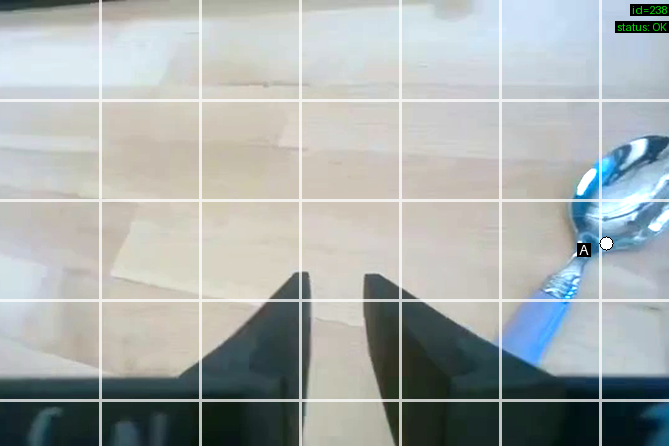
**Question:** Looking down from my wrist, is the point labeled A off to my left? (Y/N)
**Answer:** N.

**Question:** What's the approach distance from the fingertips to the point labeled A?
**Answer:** Roughly 5 centimetres.

